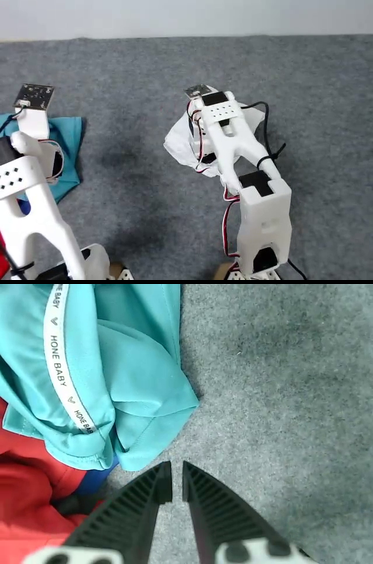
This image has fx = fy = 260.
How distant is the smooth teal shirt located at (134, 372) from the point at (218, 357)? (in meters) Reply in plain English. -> approx 0.088 m
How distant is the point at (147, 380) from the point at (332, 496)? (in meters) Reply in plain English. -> approx 0.195 m
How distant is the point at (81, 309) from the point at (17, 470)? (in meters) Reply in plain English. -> approx 0.124 m
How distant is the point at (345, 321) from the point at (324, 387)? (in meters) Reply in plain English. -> approx 0.054 m
